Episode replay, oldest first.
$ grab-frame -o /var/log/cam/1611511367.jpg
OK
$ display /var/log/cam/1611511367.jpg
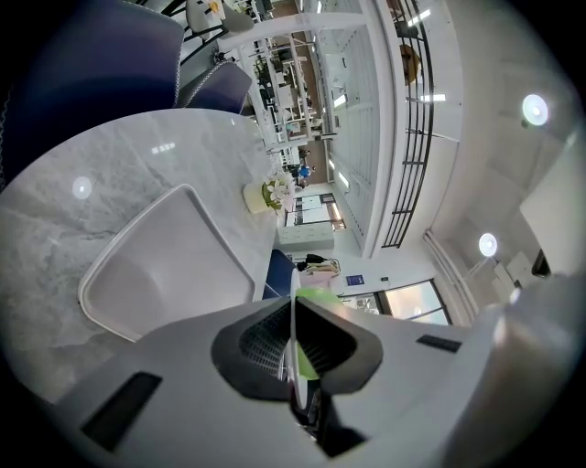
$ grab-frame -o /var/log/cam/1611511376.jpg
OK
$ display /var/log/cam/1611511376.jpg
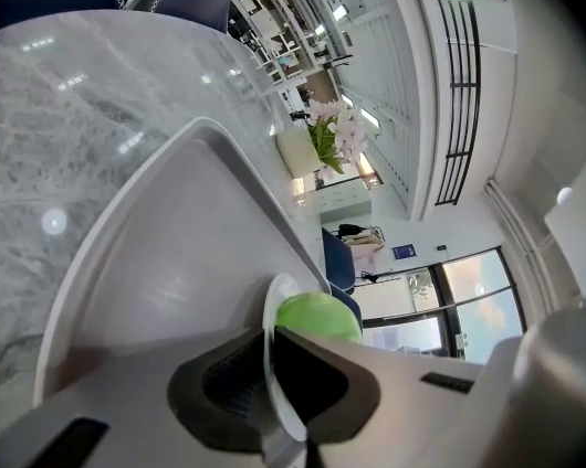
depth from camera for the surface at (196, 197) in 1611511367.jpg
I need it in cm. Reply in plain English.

The camera is 24 centimeters from the surface at (196, 197) in 1611511367.jpg.

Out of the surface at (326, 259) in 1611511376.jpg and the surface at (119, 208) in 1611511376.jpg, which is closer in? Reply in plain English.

That would be the surface at (119, 208) in 1611511376.jpg.

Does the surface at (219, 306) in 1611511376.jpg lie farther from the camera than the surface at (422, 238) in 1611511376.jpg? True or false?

False

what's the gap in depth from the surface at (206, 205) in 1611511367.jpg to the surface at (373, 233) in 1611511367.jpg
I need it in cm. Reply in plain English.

299 centimeters farther.

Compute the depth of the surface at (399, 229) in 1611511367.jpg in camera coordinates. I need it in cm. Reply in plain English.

Around 341 centimeters.

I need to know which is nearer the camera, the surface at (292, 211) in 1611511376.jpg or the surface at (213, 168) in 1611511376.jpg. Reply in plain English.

The surface at (213, 168) in 1611511376.jpg, it seems.

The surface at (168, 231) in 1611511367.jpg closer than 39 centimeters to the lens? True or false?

True

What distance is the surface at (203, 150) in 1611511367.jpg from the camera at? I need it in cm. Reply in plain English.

The depth is 30 centimeters.

